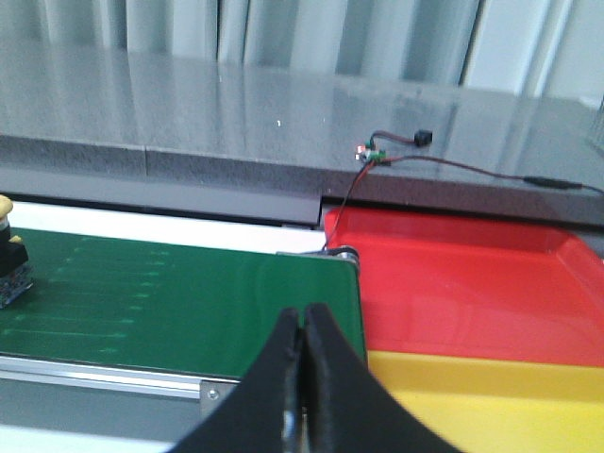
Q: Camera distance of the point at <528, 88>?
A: around 110.8 centimetres
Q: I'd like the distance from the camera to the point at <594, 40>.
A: around 105.5 centimetres
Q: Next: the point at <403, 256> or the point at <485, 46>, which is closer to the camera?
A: the point at <403, 256>
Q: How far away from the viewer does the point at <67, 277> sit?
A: around 37.5 centimetres
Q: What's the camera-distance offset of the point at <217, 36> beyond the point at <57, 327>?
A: around 75.8 centimetres
